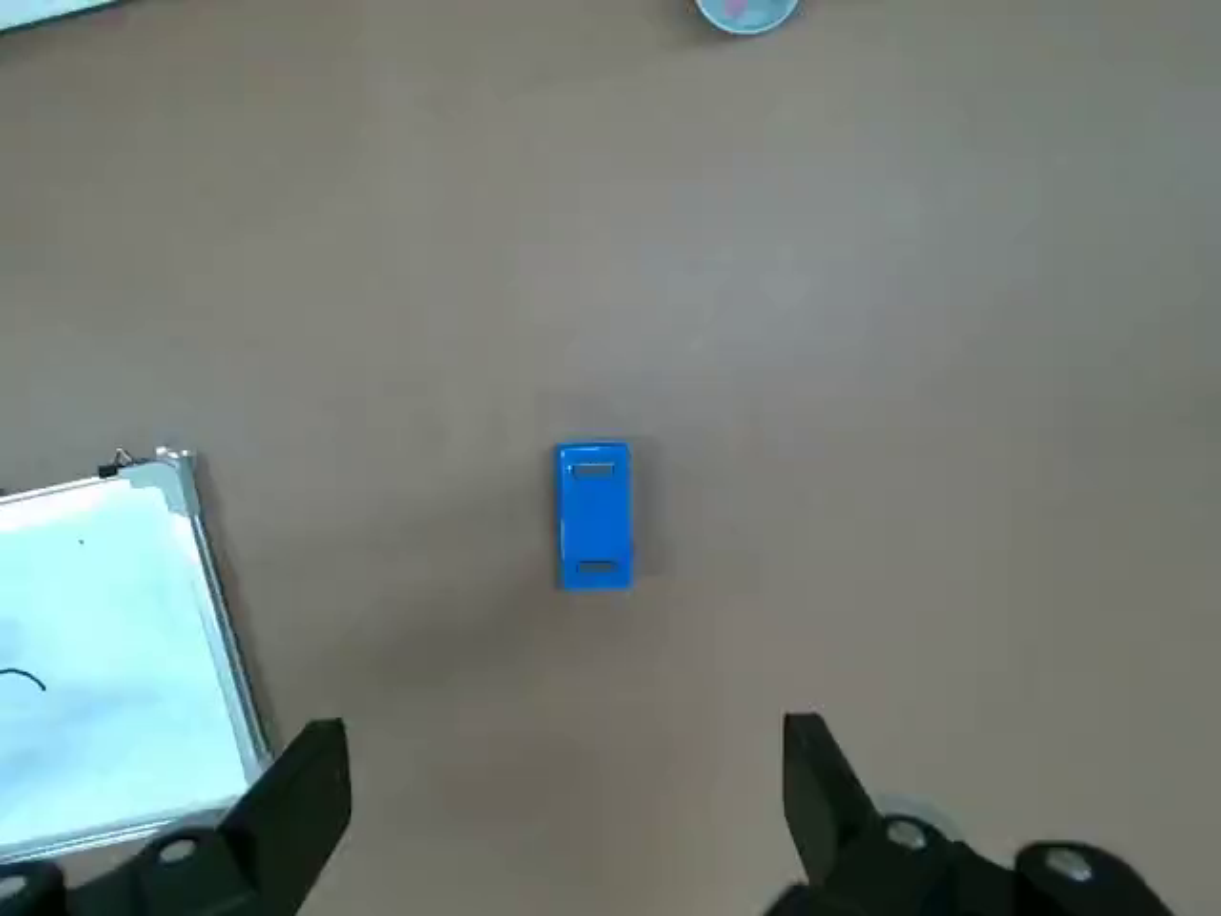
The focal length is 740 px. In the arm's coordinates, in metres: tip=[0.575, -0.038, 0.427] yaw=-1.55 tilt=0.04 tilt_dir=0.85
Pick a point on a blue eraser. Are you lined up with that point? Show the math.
Blue eraser: at (592, 468)
Going straight down, the gripper lands at: (617, 487)
Error right in the image ≈ -0.018 m
Error up in the image ≈ 0.014 m
Image right, in the arm's axes = (cos(yaw), sin(yaw)) = (cos(-1.55), sin(-1.55)) = (0.021, -1.000)
Image up, in the arm's axes = (-sin(yaw), cos(yaw)) = (1.000, 0.021)
Move = error right * image right + error up * image up = -0.018 * (0.021, -1.000) + 0.014 * (1.000, 0.021) = (0.014, 0.018) m
New position = tip + move = (0.575, -0.038) + (0.014, 0.018) = (0.589, -0.020) m
Distance to move = sqrt(0.014^2 + 0.018^2) = 0.023 m
Lined up (within 0.02 m)? 0.023 >= 0.02, so no
